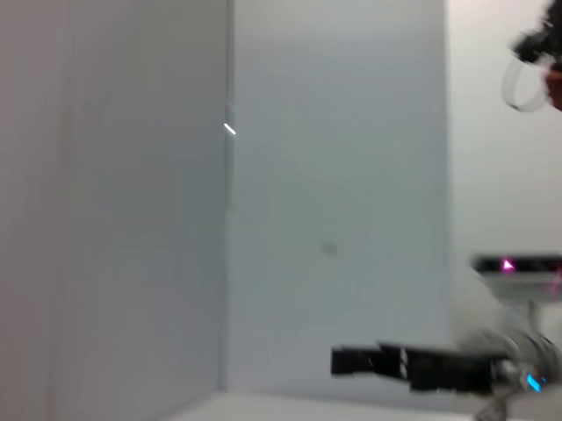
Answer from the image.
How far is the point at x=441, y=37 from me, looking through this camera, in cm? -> About 91 cm
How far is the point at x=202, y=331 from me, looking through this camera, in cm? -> About 93 cm
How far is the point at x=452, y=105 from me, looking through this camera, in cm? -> About 94 cm
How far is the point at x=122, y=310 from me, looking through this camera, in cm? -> About 75 cm
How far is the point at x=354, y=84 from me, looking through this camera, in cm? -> About 96 cm
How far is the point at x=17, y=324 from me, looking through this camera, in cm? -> About 59 cm
